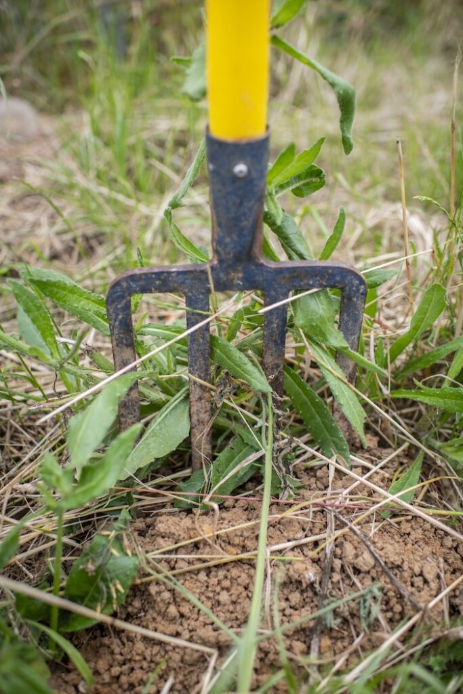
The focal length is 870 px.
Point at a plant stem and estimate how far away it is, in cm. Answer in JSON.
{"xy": [57, 575], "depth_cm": 52.1}
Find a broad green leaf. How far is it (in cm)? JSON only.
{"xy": [316, 302], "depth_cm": 59.1}
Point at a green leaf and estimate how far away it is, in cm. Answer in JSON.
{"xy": [335, 84], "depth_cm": 55.9}
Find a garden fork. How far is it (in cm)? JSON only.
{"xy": [231, 275], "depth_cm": 57.5}
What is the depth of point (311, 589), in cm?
56.5
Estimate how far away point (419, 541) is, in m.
0.594
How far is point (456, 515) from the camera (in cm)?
60.3
